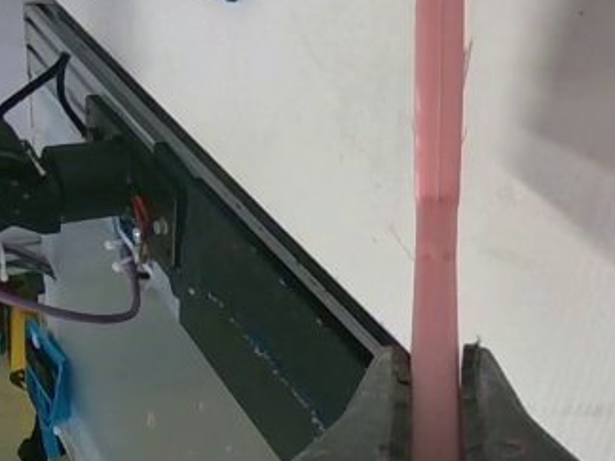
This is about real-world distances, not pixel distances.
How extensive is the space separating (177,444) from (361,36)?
46.6 centimetres

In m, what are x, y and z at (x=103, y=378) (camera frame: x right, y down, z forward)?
(-0.215, 0.161, 0.927)

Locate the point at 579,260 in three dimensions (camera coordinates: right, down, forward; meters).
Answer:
(0.103, 0.011, 0.297)

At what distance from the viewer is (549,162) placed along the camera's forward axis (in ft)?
0.994

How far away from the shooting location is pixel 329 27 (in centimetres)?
42.1

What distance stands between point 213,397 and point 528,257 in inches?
14.95

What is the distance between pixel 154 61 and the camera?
634 mm

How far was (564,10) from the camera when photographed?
286 mm

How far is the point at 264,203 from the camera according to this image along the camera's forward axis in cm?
51.6

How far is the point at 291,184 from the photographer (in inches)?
18.94

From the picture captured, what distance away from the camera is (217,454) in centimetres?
66.1

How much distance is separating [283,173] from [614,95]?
247mm

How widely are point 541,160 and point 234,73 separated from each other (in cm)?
26.2

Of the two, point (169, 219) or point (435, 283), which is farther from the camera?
point (169, 219)

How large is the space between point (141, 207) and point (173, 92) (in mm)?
119

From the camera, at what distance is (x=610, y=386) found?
0.292 metres

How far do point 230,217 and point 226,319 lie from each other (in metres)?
0.080

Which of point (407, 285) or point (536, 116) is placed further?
point (407, 285)

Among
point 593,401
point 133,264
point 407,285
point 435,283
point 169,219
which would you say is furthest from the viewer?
point 133,264

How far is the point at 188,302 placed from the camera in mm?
655

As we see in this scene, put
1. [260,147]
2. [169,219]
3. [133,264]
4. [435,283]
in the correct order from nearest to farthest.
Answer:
1. [435,283]
2. [260,147]
3. [169,219]
4. [133,264]

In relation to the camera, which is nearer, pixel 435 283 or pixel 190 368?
pixel 435 283

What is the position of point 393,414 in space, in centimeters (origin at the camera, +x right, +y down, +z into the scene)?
(1.2, 2.5, 11.0)
